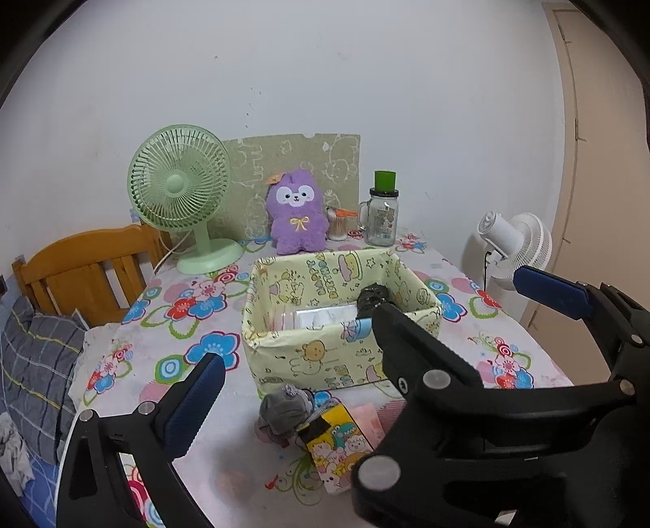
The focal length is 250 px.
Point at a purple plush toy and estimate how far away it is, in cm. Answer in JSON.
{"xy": [294, 202], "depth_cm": 55.9}
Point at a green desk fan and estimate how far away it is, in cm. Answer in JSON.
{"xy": [179, 173], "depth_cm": 35.8}
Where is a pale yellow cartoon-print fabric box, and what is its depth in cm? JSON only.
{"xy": [332, 356], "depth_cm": 22.4}
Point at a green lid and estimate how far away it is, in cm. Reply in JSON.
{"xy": [384, 178], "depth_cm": 54.0}
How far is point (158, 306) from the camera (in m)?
0.399
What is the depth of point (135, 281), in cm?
62.0
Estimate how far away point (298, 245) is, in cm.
57.2
